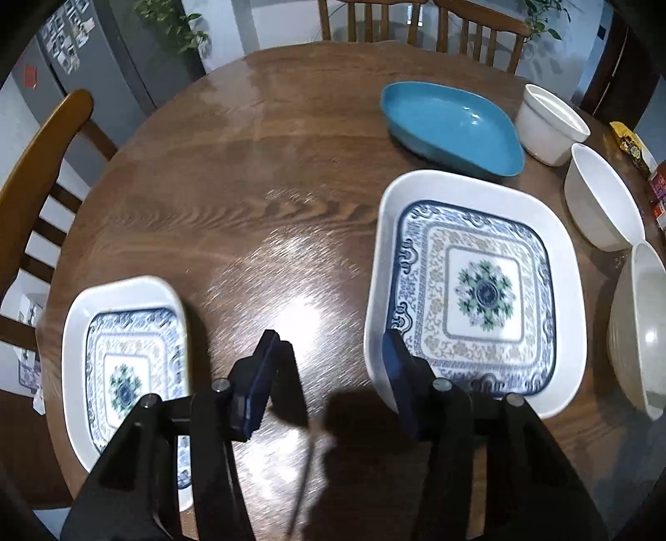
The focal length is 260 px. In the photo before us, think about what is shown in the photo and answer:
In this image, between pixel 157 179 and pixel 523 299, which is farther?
pixel 157 179

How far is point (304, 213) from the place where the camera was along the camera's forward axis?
0.170 meters

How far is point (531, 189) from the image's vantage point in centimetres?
15.8

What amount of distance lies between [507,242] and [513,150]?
0.095 meters

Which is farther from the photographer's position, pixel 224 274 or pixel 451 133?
pixel 451 133

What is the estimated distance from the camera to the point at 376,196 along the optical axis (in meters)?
0.171

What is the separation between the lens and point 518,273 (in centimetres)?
13.1

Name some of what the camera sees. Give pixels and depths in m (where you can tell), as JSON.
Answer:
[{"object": "blue dish", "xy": [453, 125], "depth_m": 0.191}, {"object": "small patterned square plate", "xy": [125, 366]}, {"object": "large patterned square plate", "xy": [479, 287], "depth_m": 0.131}, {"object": "round wooden table", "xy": [257, 175], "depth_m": 0.190}, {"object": "small white bowl", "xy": [554, 125]}]

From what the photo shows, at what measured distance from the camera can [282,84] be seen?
26.7 centimetres

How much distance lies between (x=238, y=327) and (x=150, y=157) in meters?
0.256

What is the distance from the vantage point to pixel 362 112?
8.59 inches

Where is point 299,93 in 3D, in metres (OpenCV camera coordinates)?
(-0.042, -0.213, 0.249)

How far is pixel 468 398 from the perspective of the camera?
0.064 metres

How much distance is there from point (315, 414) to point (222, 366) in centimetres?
5.9

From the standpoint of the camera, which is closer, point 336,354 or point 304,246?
point 336,354

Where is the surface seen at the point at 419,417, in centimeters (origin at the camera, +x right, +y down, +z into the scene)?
(2.4, 4.2, 6.2)

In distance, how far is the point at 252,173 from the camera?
19.1cm

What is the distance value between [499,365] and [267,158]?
0.227 m
